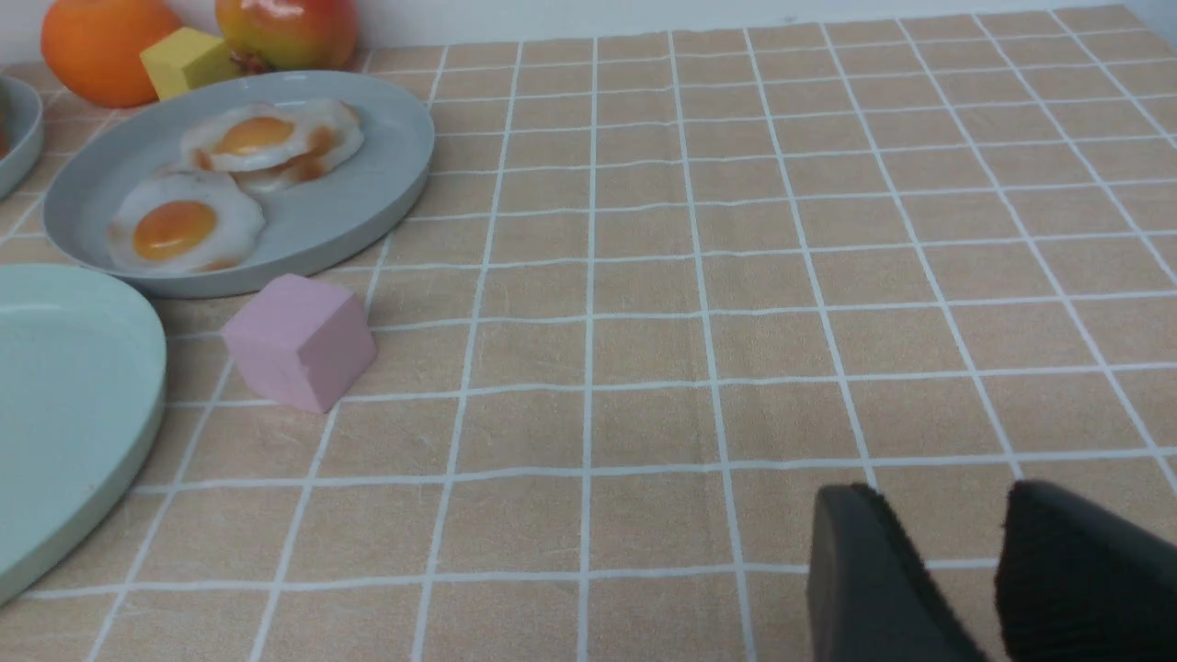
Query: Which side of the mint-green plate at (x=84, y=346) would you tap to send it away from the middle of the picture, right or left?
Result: Right
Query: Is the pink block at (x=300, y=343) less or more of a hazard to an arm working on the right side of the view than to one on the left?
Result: Less
